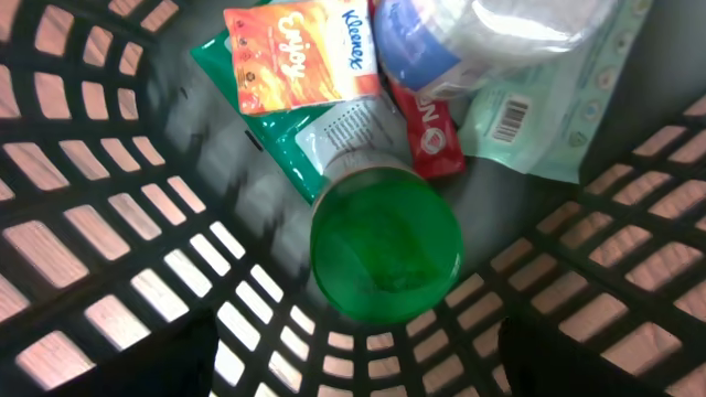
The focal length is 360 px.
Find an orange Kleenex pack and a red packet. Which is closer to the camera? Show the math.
Orange Kleenex pack: pixel (303, 55), depth ≈ 18.1 cm
Red packet: pixel (434, 131), depth ≈ 20.8 cm
Compare the depths: 18.1 < 20.8
Answer: orange Kleenex pack
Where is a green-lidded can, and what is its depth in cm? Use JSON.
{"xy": [385, 245], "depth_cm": 15.0}
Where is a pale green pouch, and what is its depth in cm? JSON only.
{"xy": [542, 110], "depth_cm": 20.6}
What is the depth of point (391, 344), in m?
0.222
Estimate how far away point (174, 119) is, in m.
0.222
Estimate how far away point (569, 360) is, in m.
0.067
